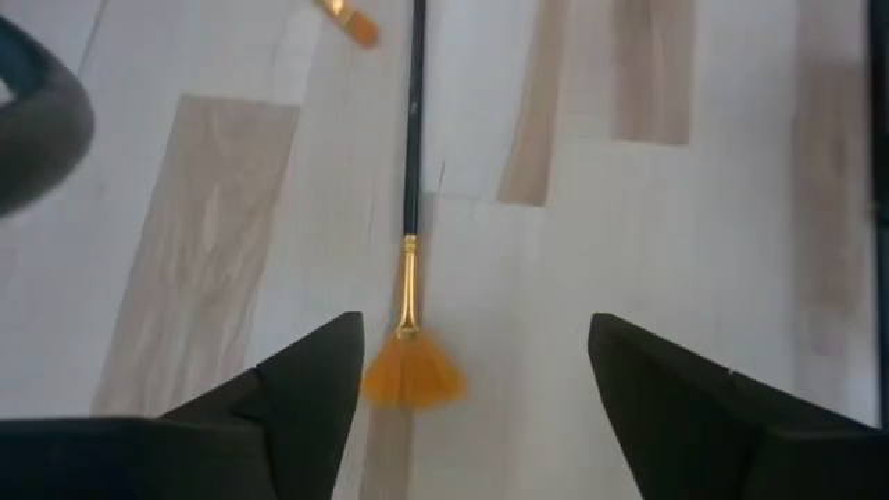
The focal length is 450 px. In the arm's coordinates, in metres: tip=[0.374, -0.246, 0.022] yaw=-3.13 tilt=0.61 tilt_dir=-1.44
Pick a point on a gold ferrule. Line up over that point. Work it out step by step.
Gold ferrule: at (409, 325)
Where the gripper would land: (488, 341)
Gap right in the image ~ -0.025 m
Gap up in the image ~ 0.005 m
Image right, in the arm's axes = (cos(yaw), sin(yaw)) = (cos(-3.13), sin(-3.13)) = (-1.000, -0.012)
Image up, in the arm's axes = (-sin(yaw), cos(yaw)) = (0.012, -1.000)
Move = gap right * image right + gap up * image up = -0.025 * (-1.000, -0.012) + 0.005 * (0.012, -1.000) = (0.025, -0.005) m
Target = tip + move = (0.374, -0.246) + (0.025, -0.005) = (0.399, -0.251) m
Length of the move = sqrt(0.025**2 + (-0.005)**2) = 0.025 m
Already lined up (within 0.02 m)? 0.025 >= 0.02, so no
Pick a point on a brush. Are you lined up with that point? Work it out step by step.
Brush: at (411, 377)
Where the gripper would land: (488, 341)
Gap right in the image ~ -0.024 m
Gap up in the image ~ -0.011 m
Image right, in the arm's axes = (cos(yaw), sin(yaw)) = (cos(-3.13), sin(-3.13)) = (-1.000, -0.012)
Image up, in the arm's axes = (-sin(yaw), cos(yaw)) = (0.012, -1.000)
Move = gap right * image right + gap up * image up = -0.024 * (-1.000, -0.012) + (-0.011) * (0.012, -1.000) = (0.024, 0.011) m
Target = tip + move = (0.374, -0.246) + (0.024, 0.011) = (0.398, -0.235) m
Length of the move = sqrt(0.024**2 + 0.011**2) = 0.026 m
Lined up (within 0.02 m)? 0.026 >= 0.02, so no
